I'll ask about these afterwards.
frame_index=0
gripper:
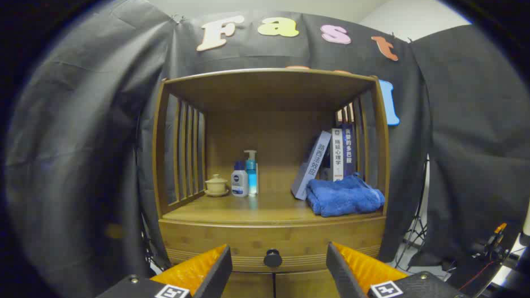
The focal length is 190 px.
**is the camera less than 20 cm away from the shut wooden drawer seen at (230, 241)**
no

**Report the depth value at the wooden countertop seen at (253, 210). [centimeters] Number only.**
44.3

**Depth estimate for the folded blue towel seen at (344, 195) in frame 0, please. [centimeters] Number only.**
36.6

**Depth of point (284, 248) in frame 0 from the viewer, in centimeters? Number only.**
33.8

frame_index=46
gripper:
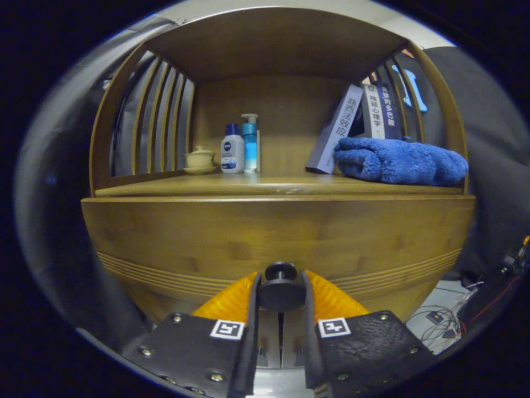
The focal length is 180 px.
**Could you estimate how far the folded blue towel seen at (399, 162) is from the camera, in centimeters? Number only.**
14.6

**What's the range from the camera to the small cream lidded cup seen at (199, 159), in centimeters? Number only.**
41.8

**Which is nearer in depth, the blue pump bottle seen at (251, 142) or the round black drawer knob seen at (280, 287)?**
round black drawer knob

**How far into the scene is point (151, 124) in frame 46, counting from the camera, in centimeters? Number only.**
30.2

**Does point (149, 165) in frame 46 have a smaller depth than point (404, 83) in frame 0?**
yes

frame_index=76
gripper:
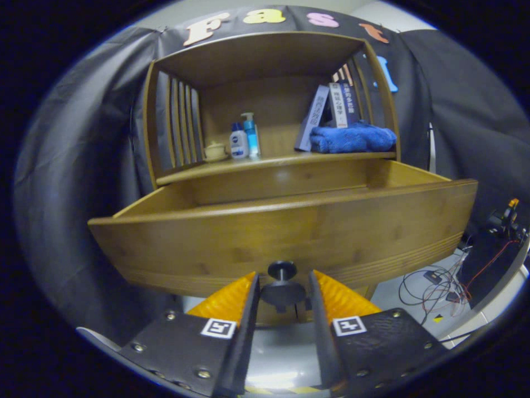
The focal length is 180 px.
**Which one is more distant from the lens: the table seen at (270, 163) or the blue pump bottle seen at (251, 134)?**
blue pump bottle

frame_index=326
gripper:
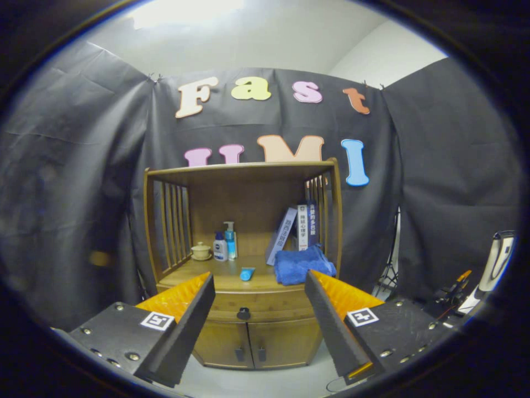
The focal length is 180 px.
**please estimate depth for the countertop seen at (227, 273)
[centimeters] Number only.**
56.3

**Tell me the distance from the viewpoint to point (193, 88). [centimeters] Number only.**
91.0

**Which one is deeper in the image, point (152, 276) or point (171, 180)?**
point (152, 276)

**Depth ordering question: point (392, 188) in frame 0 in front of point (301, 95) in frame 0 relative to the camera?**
no

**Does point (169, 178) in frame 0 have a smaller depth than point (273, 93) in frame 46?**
no

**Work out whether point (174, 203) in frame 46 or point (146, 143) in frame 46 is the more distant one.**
point (146, 143) in frame 46

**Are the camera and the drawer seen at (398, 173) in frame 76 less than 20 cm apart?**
no

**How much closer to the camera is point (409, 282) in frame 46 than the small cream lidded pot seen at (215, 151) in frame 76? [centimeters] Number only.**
43.7

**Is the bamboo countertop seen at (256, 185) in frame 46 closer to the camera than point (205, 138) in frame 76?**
yes

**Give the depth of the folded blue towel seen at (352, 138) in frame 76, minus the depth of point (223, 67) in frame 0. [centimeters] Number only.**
-54.4

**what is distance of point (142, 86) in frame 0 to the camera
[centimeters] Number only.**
71.8

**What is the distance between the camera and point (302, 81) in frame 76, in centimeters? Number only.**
57.7

